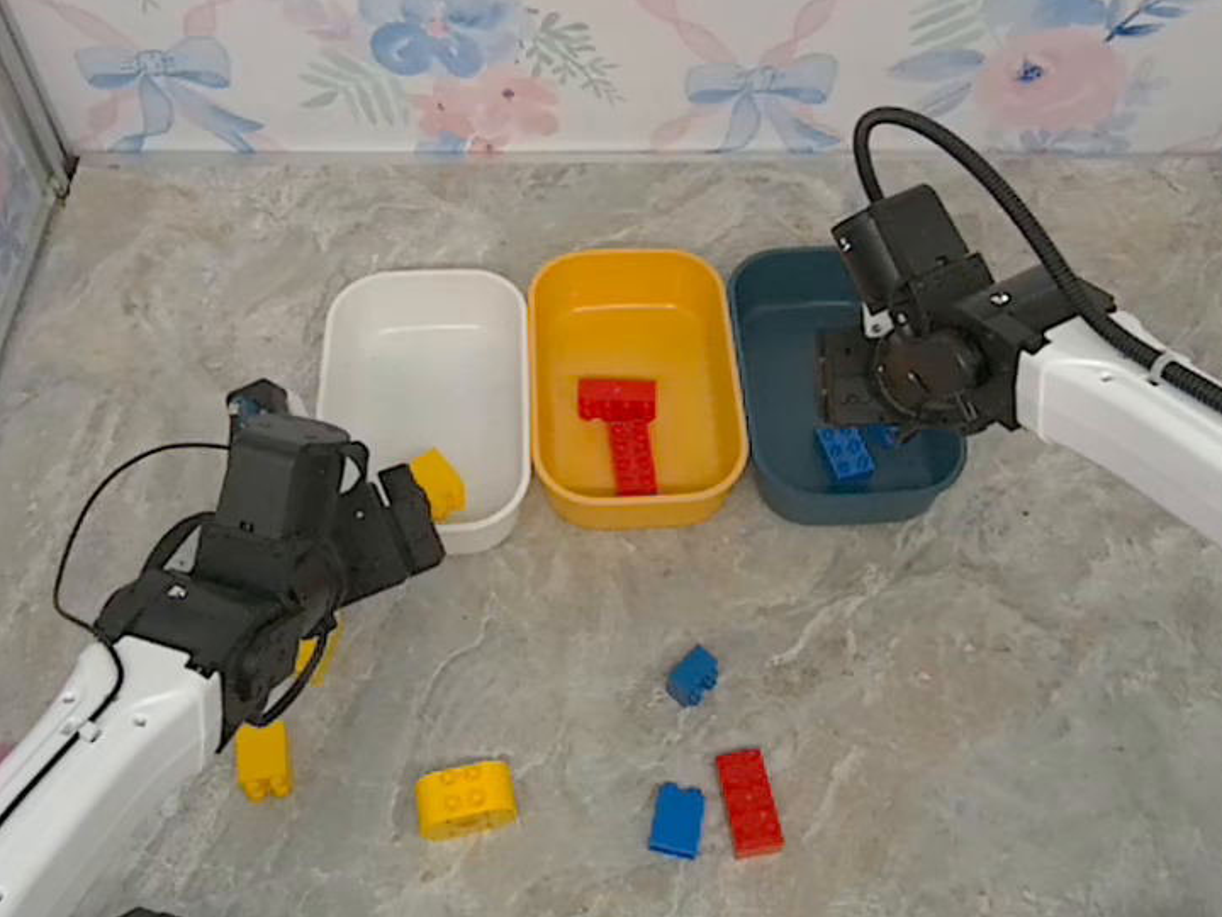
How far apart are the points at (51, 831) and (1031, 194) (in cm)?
100.9
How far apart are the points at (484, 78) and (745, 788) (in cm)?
66.9
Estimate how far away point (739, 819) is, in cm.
83.3
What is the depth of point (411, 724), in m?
0.886
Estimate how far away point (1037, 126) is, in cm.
124.7
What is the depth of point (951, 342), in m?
0.655
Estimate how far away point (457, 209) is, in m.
1.194
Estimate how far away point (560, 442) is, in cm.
102.9
